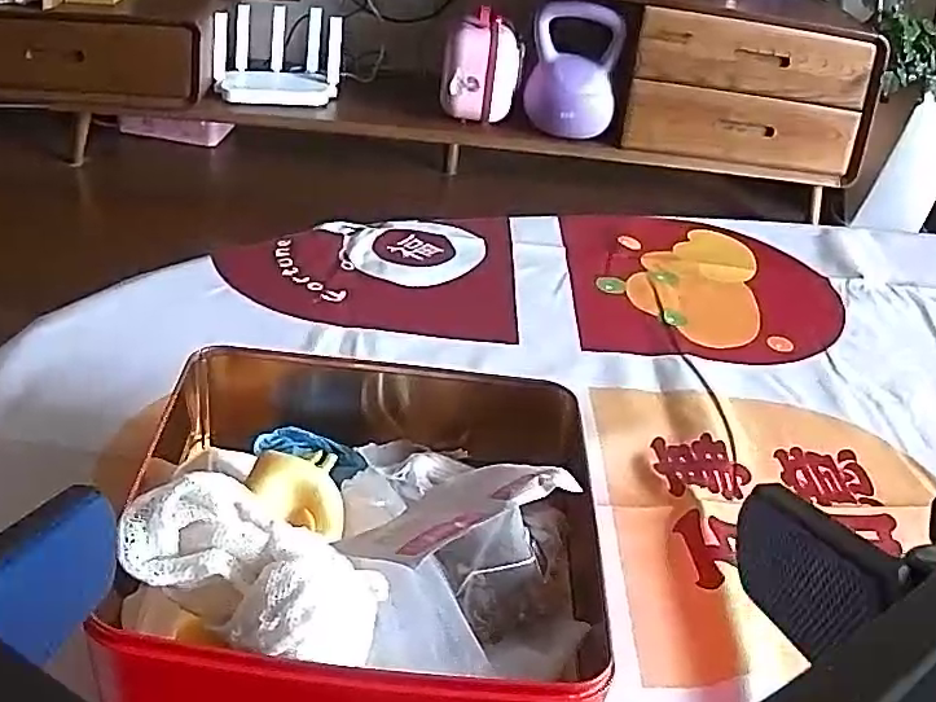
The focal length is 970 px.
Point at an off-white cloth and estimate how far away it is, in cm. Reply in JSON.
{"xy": [276, 588], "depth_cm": 30.0}
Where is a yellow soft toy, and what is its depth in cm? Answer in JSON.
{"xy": [297, 488], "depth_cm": 36.8}
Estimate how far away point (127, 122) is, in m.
2.067
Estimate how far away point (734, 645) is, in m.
0.383
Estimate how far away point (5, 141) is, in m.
2.015
